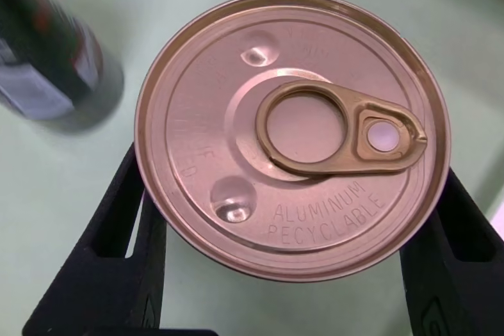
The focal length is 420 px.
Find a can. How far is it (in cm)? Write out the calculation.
Pixel: (291, 143)
Edges: (136, 136), (449, 136)
Apparent size = 449 − 136 = 313 px
Real size ≈ 7.0 cm
Depth = focal length × real size ÷ apparent size = 420 × 7.0 ÷ 313 = 9.4 cm
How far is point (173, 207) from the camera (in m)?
0.087
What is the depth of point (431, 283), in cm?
8.7
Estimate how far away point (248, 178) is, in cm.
8.9
